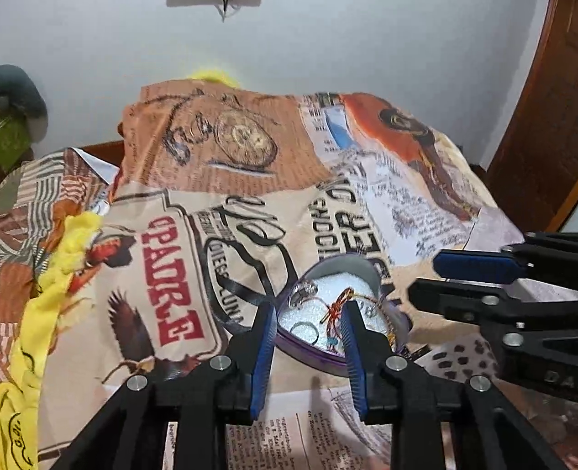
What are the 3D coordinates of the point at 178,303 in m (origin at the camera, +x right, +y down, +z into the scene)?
(-0.090, 0.055, 0.210)

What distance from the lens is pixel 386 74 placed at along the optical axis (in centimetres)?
127.5

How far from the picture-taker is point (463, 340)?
183mm

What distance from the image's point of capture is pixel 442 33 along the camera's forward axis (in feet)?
3.606

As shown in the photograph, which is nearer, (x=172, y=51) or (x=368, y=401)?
(x=368, y=401)

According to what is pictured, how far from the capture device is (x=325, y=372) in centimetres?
19.8

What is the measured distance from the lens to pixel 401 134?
24.12 inches

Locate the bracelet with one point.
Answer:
[337, 308]

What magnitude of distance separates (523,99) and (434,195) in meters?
1.917

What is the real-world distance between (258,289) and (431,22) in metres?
1.659

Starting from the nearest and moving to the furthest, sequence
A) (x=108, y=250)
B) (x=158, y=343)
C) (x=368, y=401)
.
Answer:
(x=368, y=401) → (x=158, y=343) → (x=108, y=250)

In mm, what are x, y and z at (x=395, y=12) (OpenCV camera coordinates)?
(509, -1136, 1012)

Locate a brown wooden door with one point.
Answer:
[573,81]

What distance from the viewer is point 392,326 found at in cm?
20.3

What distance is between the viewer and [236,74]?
3.753 feet

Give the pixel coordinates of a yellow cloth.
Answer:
(49, 310)

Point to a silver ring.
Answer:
(304, 331)

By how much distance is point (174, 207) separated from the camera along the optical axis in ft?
1.286

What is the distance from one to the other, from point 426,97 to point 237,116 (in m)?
1.428

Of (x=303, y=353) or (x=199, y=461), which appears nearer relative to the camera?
(x=199, y=461)

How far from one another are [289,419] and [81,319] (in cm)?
19.6
